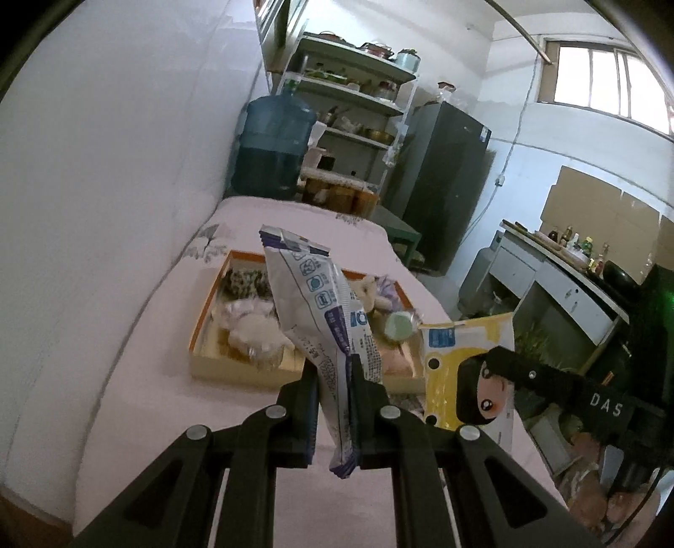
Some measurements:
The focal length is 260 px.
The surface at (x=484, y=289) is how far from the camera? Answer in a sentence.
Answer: In camera coordinates, the surface at (x=484, y=289) has a depth of 1.38 metres.
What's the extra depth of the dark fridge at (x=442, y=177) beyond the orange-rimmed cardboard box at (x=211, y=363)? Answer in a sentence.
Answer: The range offset of the dark fridge at (x=442, y=177) beyond the orange-rimmed cardboard box at (x=211, y=363) is 1.59 metres.
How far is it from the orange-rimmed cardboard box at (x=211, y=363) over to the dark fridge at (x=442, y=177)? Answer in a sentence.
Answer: The Euclidean distance from the orange-rimmed cardboard box at (x=211, y=363) to the dark fridge at (x=442, y=177) measures 2.12 metres.
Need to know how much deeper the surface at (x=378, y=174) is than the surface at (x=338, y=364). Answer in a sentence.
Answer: The depth gap between the surface at (x=338, y=364) and the farther surface at (x=378, y=174) is 1.92 metres.
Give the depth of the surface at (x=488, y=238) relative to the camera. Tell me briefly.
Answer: The surface at (x=488, y=238) is at a depth of 1.90 metres.
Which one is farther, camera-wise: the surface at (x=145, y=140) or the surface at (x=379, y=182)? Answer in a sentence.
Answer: Seen from the camera, of the surface at (x=145, y=140) and the surface at (x=379, y=182) the further one is the surface at (x=379, y=182).
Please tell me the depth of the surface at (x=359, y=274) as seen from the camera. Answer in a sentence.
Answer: The distance from the camera to the surface at (x=359, y=274) comes out to 0.45 metres.
